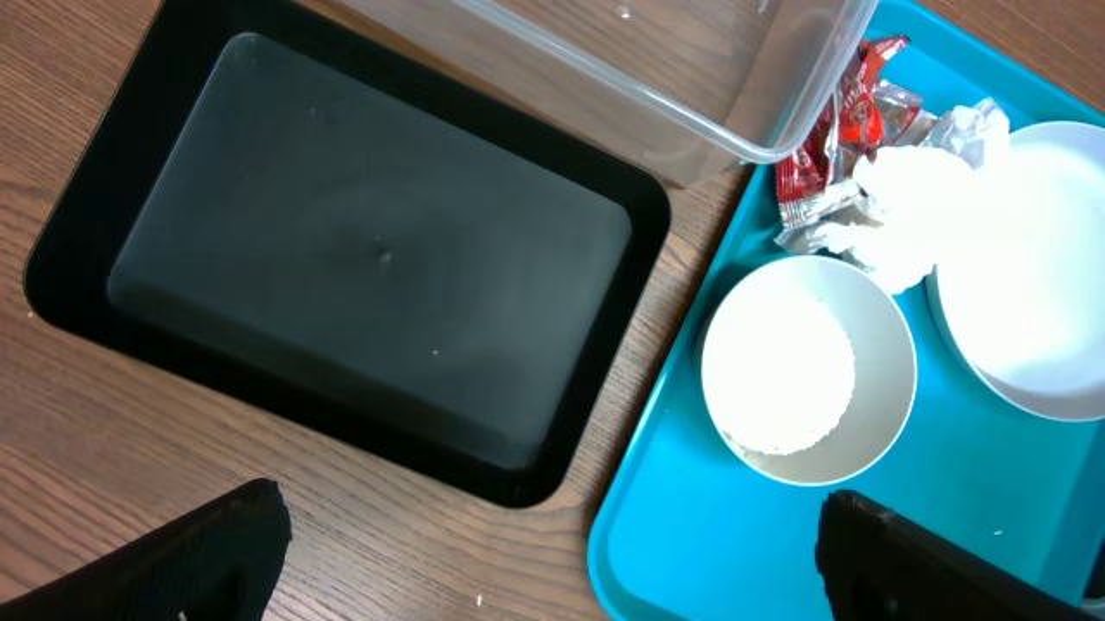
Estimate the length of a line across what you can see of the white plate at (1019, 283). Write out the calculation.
True size ≈ 17.1 cm
Edges: (1016, 133), (1016, 404)
Apparent size = 404 - 133 = 271 px
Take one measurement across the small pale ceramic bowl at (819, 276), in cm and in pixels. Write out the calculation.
True size ≈ 11.6 cm
Edges: (726, 299), (891, 444)
Apparent size = √((891 - 726)² + (444 - 299)²) = 220 px
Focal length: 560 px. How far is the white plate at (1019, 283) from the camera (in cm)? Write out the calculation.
Depth = focal length · true size / apparent size = 560 · 17.1 / 271 = 35.3 cm
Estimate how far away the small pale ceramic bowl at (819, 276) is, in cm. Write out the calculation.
Depth = focal length · true size / apparent size = 560 · 11.6 / 220 = 29.5 cm
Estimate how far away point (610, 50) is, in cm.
33.5
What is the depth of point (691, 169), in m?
0.311
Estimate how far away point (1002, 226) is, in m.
0.360
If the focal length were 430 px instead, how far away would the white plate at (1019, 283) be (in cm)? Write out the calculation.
Depth = focal length · true size / apparent size = 430 · 17.1 / 271 = 27.1 cm
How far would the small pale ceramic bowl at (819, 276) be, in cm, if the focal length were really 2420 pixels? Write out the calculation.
Depth = focal length · true size / apparent size = 2420 · 11.6 / 220 = 127.6 cm
